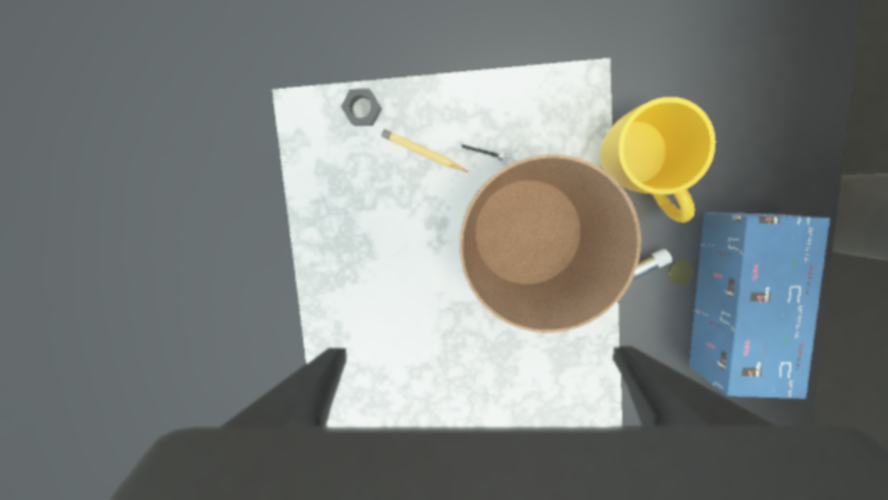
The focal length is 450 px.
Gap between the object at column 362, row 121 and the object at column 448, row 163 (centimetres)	1.1
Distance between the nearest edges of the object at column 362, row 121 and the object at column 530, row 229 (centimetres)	12.3
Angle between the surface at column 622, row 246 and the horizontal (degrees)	87
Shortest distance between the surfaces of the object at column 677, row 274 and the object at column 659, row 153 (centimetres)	5.7
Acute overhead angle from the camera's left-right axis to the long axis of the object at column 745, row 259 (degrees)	89
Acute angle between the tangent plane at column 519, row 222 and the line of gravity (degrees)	90
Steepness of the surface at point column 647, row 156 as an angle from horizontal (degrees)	0
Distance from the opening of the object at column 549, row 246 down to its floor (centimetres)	10.6
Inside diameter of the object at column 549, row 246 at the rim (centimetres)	13.2
